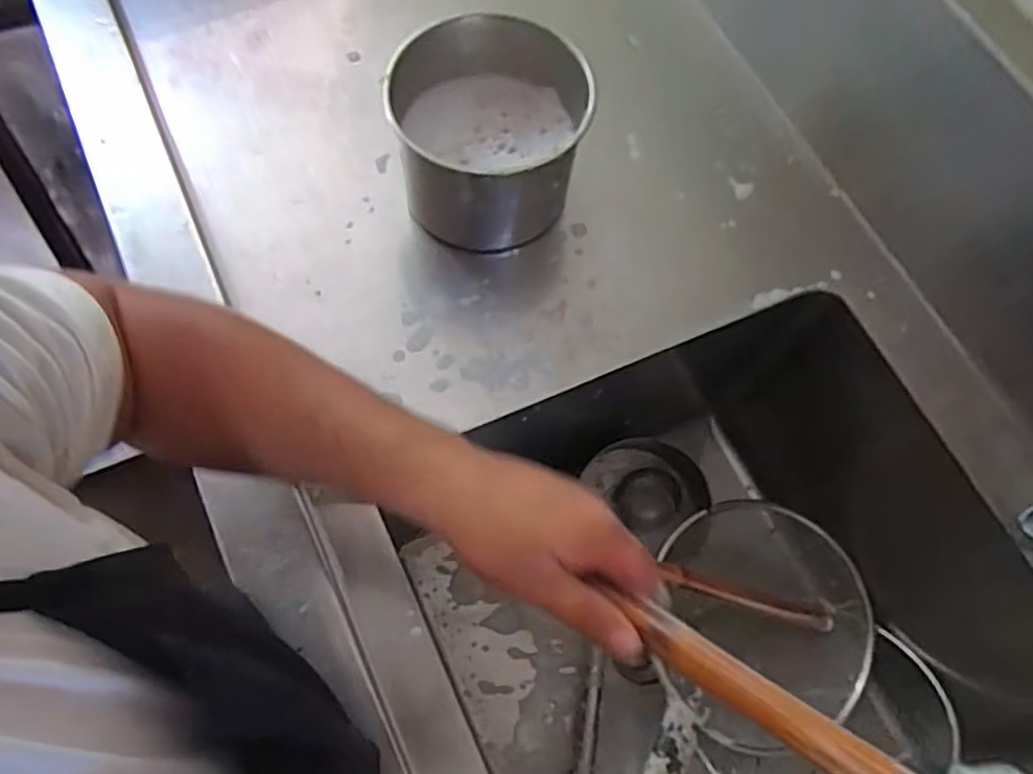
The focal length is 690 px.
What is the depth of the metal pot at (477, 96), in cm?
63.6
